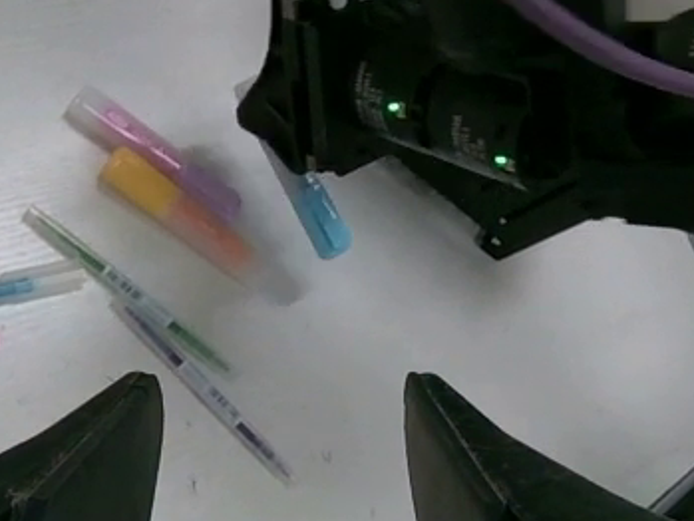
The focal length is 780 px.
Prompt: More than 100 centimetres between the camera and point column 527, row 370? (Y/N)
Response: N.

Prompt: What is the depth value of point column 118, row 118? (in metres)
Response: 0.462 metres.

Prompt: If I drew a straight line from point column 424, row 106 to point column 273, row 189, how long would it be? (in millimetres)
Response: 201 millimetres.

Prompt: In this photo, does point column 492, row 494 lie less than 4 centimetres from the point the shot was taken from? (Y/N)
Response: N.

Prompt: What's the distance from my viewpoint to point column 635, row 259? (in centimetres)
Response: 70.5 centimetres.

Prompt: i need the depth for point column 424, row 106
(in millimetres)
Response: 335 millimetres.

